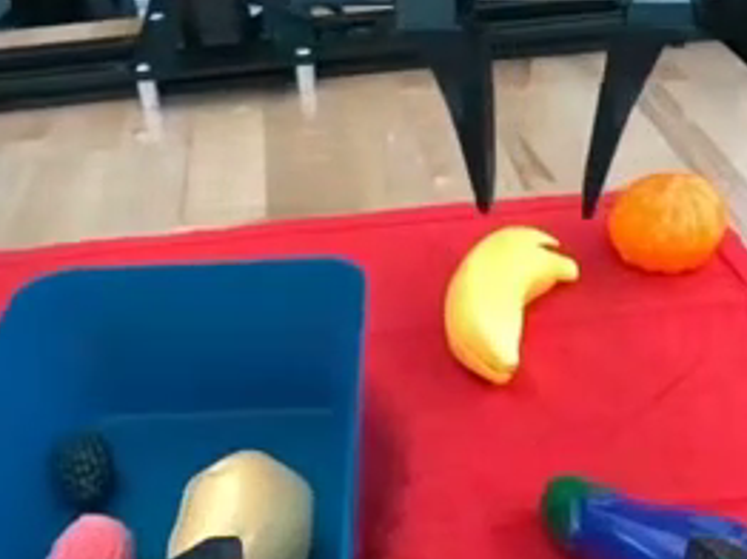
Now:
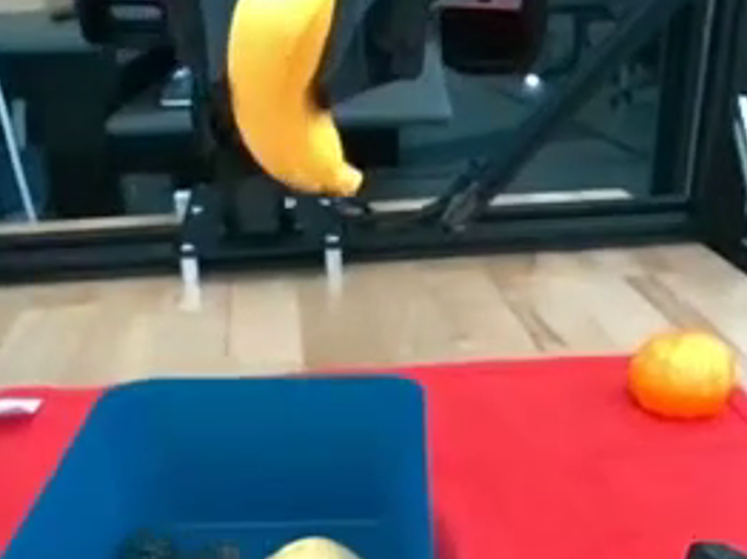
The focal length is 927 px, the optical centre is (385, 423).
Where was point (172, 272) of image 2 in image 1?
[130, 96]
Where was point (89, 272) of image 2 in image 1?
[41, 98]
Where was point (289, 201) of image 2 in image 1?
[253, 7]
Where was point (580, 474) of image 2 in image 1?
[550, 347]
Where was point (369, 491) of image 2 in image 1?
[316, 379]
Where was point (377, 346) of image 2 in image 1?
[346, 185]
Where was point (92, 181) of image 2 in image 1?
out of view
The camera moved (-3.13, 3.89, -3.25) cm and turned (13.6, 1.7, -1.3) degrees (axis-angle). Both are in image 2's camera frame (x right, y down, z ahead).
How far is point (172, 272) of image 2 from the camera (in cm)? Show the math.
Match in image 1: (130, 96)
Lens distortion: small
With the camera's turn undone = (130, 96) rotated by (-13.6, -1.7, 1.3) degrees = (119, 321)
Parallax in x = 119 − 172 = -53 px
Pixels from centre = 119 − 385 = -266 px
Depth = (focal length × move right − pixels from centre × move ahead) / parallax = (927 × (-3.13) − (-266) × (-3.25)) / (-53) = (-2901.51 − 864.5) / (-53) = -3766.01 / (-53) = 71.1 cm
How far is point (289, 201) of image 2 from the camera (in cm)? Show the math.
Match in image 1: (253, 7)
Lens distortion: small
With the camera's turn undone = (253, 7) rotated by (-13.6, -1.7, 1.3) degrees = (242, 246)
Parallax in x = 242 − 289 = -47 px
Pixels from centre = 242 − 385 = -143 px
Depth = (focal length × move right − pixels from centre × move ahead) / parallax = (927 × (-3.13) − (-143) × (-3.25)) / (-47) = (-2901.51 − 464.75) / (-47) = -3366.26 / (-47) = 71.6 cm
